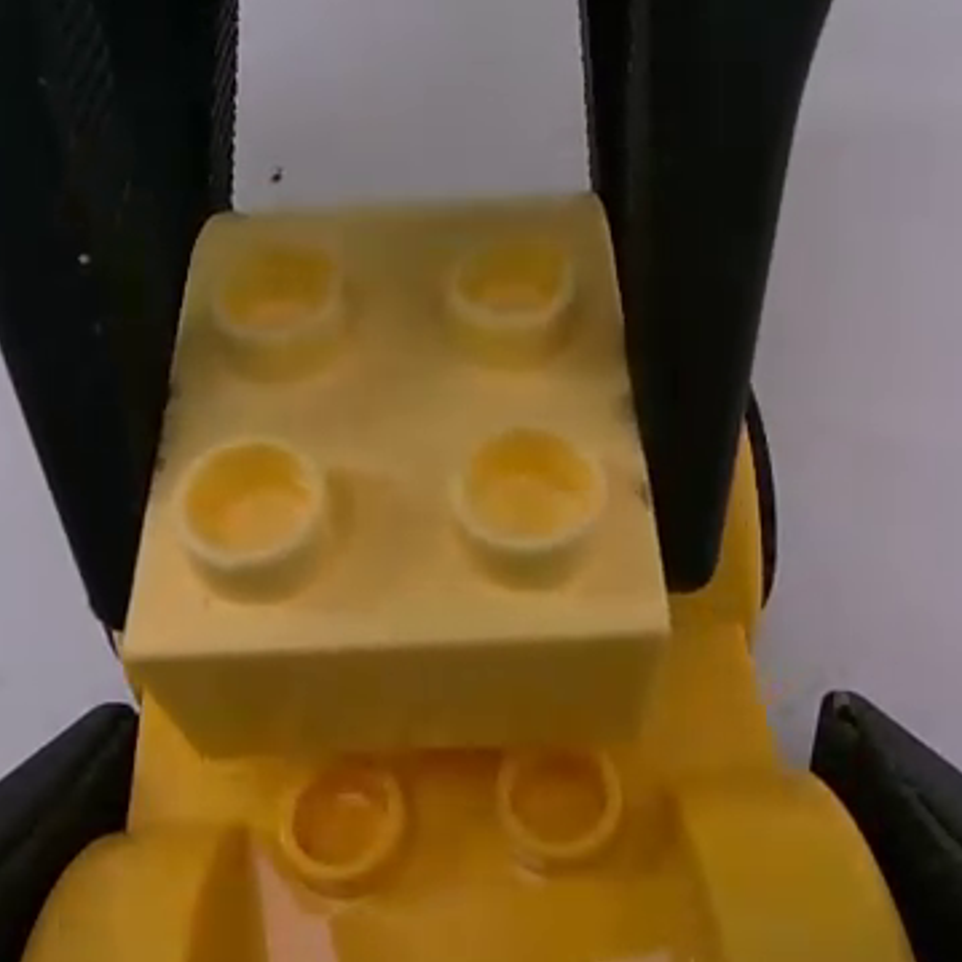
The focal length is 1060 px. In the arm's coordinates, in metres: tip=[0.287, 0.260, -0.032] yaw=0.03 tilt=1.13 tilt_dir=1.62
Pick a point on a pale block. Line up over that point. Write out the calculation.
Pale block: pixel (403, 443)
Going straight down, the gripper lands at: (477, 759)
Offset right in the image ≈ -0.004 m
Offset up in the image ≈ 0.012 m
Image right, in the arm's axes = (cos(yaw), sin(yaw)) = (cos(0.03), sin(0.03)) = (1.000, 0.030)
Image up, in the arm's axes = (-sin(yaw), cos(yaw)) = (-0.030, 1.000)
Move = offset right · image right + offset up · image up = -0.004 · (1.000, 0.030) + 0.012 · (-0.030, 1.000) = (-0.004, 0.012) m
Target = tip + move = (0.287, 0.260) + (-0.004, 0.012) = (0.283, 0.272) m
Distance to move = √((-0.004)² + 0.012²) = 0.013 m
Lined up to begin with (within 0.02 m)? 0.013 < 0.02, so yes
